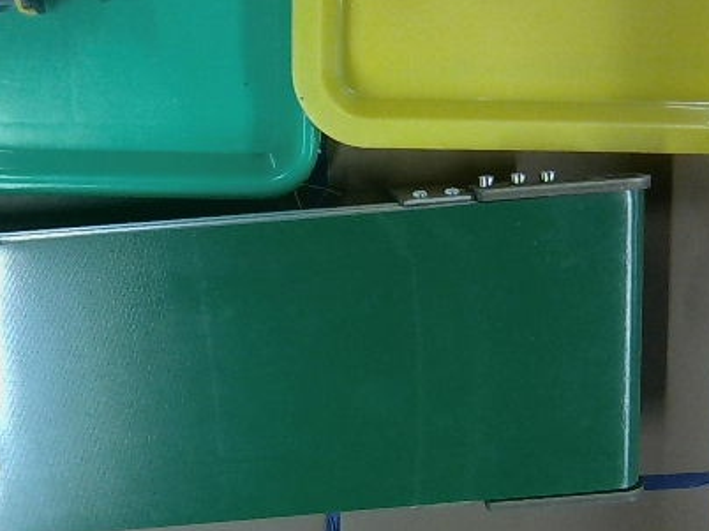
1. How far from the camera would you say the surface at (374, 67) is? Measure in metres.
Roughly 0.426 m.
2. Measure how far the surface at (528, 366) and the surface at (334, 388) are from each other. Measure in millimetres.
I'd say 93 mm.
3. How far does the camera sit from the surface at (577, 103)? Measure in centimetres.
Somewhere near 43.2 cm.
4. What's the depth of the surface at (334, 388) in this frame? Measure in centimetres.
Roughly 38.8 cm.
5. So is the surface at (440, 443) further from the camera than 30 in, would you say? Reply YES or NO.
NO
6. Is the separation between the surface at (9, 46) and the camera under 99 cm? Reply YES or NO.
YES
